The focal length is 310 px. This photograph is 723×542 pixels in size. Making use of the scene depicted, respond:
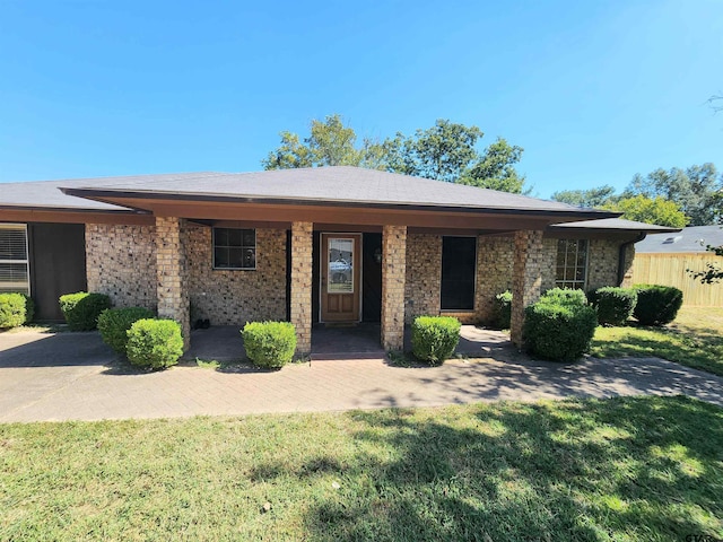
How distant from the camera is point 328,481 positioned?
8.30ft

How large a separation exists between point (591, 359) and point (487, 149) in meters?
22.7

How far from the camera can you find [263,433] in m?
3.25

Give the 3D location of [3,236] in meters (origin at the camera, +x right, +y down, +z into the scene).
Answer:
(-8.98, -0.87, 7.75)

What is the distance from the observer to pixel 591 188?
5531 cm

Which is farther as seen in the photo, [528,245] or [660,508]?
[528,245]

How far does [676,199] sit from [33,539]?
60.5 meters

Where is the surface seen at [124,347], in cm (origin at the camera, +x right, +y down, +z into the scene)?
(-403, 130, 525)

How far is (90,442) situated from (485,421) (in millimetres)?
4122

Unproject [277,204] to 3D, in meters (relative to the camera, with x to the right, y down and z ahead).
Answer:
(-1.36, -1.07, 4.97)

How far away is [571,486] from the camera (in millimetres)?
2559

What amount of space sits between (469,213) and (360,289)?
159 inches

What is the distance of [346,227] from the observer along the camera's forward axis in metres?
7.89

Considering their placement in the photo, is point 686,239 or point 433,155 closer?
point 686,239

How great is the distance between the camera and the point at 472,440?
3172 mm

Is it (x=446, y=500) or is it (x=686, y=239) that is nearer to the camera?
(x=446, y=500)

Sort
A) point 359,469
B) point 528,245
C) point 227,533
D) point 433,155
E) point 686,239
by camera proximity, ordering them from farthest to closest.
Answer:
point 433,155 → point 686,239 → point 528,245 → point 359,469 → point 227,533

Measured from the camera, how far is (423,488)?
97.5 inches

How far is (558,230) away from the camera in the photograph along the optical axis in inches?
346

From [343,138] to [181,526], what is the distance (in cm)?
2505

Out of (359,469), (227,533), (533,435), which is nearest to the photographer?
(227,533)

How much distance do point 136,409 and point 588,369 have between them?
275 inches

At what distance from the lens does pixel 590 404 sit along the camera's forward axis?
13.4ft
